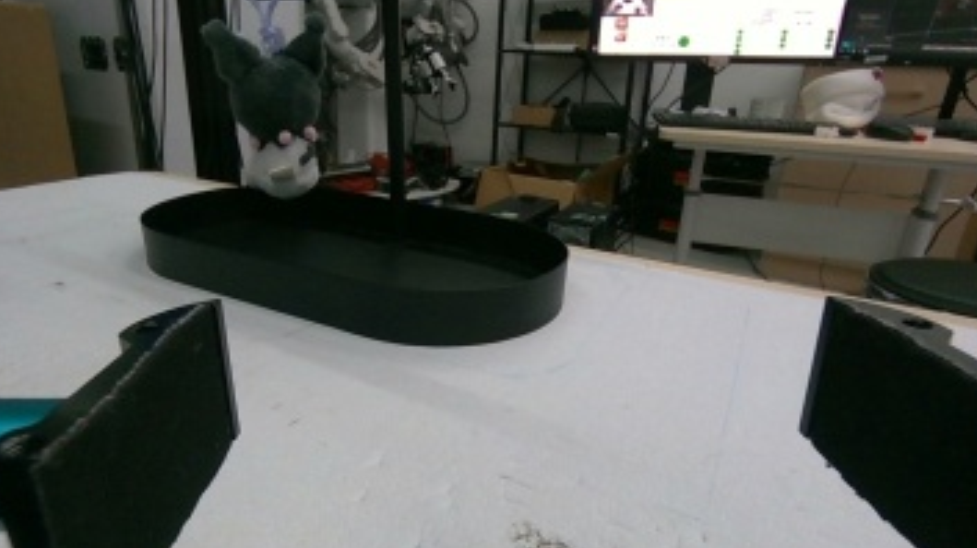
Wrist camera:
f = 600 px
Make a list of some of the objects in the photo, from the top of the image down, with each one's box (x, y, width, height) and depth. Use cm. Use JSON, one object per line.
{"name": "plush toy keychain", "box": [202, 14, 122, 185], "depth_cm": 42.2}
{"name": "cardboard box", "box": [531, 30, 59, 20], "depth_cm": 298.1}
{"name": "white robot head", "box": [800, 69, 86, 61], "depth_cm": 147.0}
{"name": "cardboard box", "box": [512, 105, 44, 22], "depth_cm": 308.1}
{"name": "computer keyboard", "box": [653, 111, 172, 25], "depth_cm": 146.4}
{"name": "cardboard box", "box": [476, 155, 152, 53], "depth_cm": 250.5}
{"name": "black oval tray", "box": [141, 188, 426, 158], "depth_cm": 40.7}

